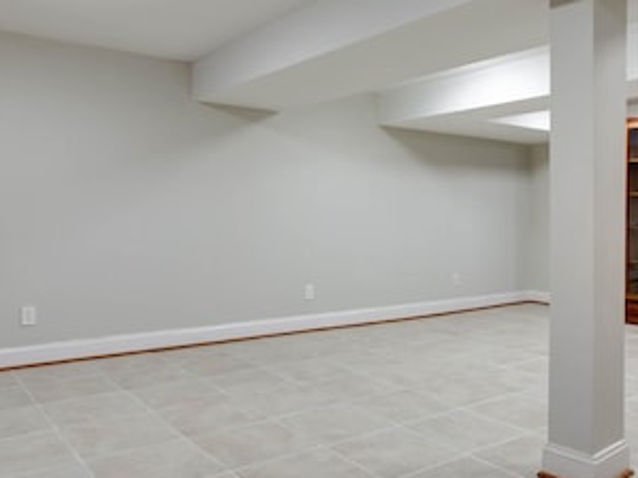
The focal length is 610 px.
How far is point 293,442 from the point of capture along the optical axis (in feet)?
10.2

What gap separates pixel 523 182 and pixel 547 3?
5.34m

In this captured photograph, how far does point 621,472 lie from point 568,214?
44.6 inches

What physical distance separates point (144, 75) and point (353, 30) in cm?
232

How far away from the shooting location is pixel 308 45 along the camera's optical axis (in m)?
3.75

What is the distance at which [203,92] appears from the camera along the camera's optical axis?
16.7 feet

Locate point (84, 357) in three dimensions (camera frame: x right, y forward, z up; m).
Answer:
(-1.75, 4.85, -0.89)

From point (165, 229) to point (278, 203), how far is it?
109 cm

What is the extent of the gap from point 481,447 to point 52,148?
3660 mm

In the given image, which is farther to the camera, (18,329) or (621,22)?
(18,329)

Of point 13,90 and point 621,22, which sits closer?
point 621,22

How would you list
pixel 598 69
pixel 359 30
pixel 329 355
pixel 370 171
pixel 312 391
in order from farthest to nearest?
1. pixel 370 171
2. pixel 329 355
3. pixel 312 391
4. pixel 359 30
5. pixel 598 69

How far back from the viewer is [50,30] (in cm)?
444

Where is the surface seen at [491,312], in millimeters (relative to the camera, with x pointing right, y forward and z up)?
(2015, 6948, -840)

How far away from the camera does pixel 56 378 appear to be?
4333 millimetres

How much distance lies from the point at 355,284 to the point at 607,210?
3.90 m

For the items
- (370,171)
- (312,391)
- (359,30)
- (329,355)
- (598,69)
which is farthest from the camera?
(370,171)

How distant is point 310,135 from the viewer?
594cm

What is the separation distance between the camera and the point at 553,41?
2570 millimetres

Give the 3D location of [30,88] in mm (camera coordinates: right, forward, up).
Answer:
(-2066, 4605, 1101)

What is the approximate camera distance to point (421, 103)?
19.2ft

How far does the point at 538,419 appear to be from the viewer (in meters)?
3.33

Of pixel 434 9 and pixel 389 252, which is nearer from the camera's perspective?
pixel 434 9
